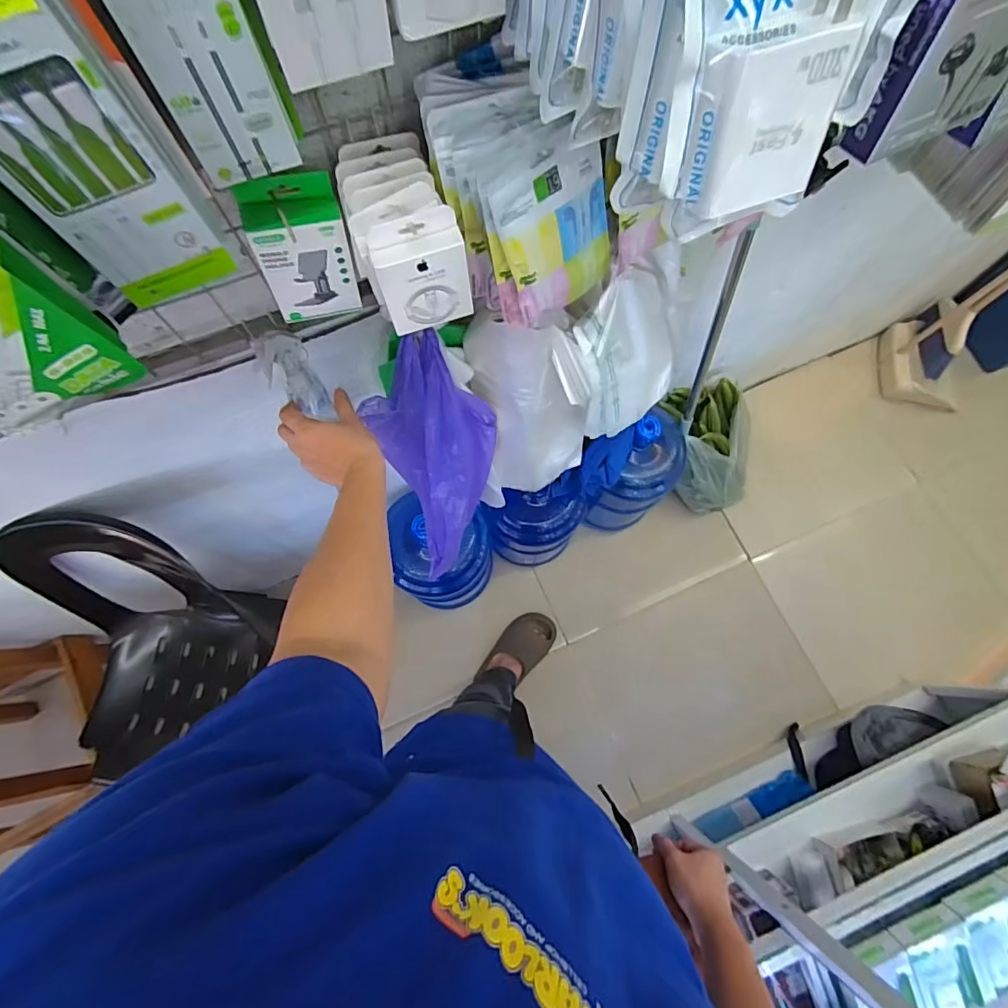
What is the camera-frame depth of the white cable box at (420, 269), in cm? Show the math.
Edges: (407, 215), (437, 328)
True span across the view ≈ 10.1 cm
Apparent span = √((437 − 407)² + (328 − 215)²) = 117 px
Focal length ≈ 510 px
Depth = focal length × true span ÷ apparent span = 510 × 10.1 ÷ 117 = 44.0 cm
